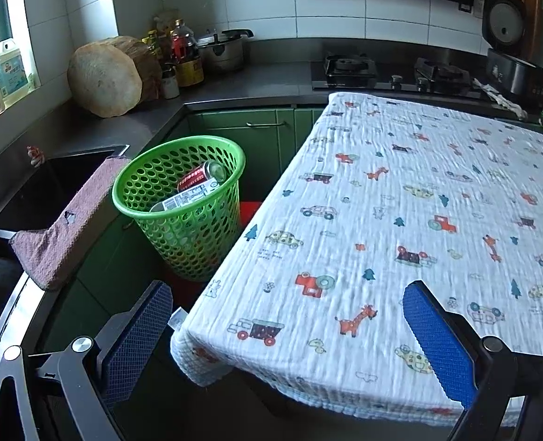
Query: Between the brown towel @ (71,218) and the chopping block @ (108,78), what's closest to the camera?
Result: The brown towel.
Query: Between the sink @ (52,185) and the green perforated basket @ (187,204), what's closest to the camera?
Result: The green perforated basket.
Query: Between the spot at (497,103) and the spot at (187,257), what's closest to the camera?
Result: The spot at (187,257).
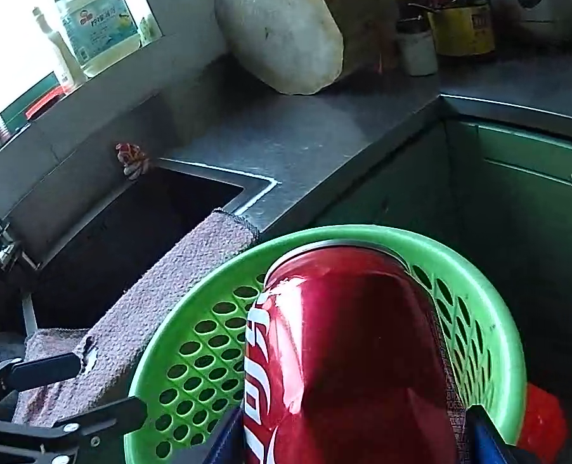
Query: Between the cola can @ (354,439) and the spot at (199,345), what's closest to the camera?
Result: The cola can @ (354,439).
Query: Between the spot at (217,186) and the spot at (74,87), what's closest to the camera?
Result: The spot at (217,186).
Query: Between the spot at (286,257) and the spot at (267,175), what's closest to the camera?
Result: The spot at (286,257).
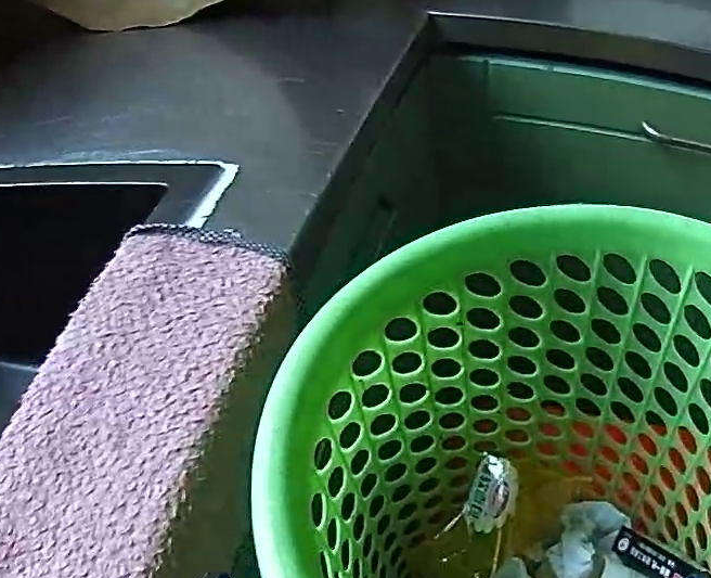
Query: Between the spot at (396,258) and the spot at (637,94), what's closest to the camera?
Result: The spot at (396,258).
Query: Between the spot at (159,449) and the spot at (300,538), what's closest to the camera?
Result: The spot at (300,538).
Query: Between the spot at (133,169) and the spot at (405,508), what's closest to the camera?
Result: The spot at (405,508).
